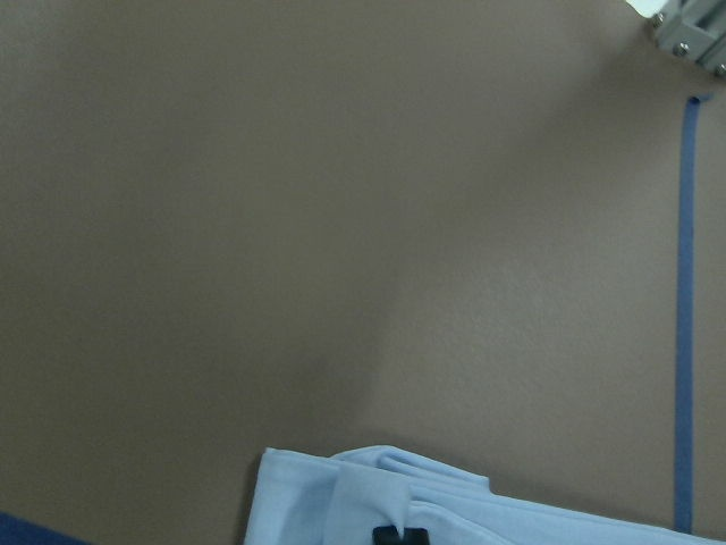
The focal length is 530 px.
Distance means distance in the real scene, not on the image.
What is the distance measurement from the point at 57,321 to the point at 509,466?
7.55 inches

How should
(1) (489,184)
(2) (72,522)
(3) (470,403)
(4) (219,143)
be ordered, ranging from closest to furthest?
(2) (72,522) → (3) (470,403) → (4) (219,143) → (1) (489,184)

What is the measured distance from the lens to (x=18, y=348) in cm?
19.6

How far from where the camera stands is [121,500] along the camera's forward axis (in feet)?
0.608

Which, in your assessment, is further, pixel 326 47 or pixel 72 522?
pixel 326 47

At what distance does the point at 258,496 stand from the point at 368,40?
9.53 inches

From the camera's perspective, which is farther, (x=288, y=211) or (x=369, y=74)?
(x=369, y=74)

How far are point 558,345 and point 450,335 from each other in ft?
0.181

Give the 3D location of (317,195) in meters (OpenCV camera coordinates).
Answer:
(-0.022, -0.038, 0.252)

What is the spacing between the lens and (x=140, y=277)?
217 millimetres

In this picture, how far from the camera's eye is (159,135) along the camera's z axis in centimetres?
24.4

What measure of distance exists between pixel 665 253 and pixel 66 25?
332mm

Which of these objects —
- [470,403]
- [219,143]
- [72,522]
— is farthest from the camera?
[219,143]

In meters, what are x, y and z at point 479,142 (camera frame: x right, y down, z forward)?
(0.064, -0.073, 0.290)

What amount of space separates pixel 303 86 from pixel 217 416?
17.0 cm

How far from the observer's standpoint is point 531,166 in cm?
29.2

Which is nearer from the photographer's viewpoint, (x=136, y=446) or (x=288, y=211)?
(x=136, y=446)

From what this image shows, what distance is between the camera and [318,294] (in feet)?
0.765

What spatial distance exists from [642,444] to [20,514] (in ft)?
0.831

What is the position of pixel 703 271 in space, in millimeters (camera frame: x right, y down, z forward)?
(190, -2, 294)

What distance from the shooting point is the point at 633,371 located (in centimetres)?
25.8

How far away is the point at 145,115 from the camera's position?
24.6 centimetres

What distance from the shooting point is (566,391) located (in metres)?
0.245
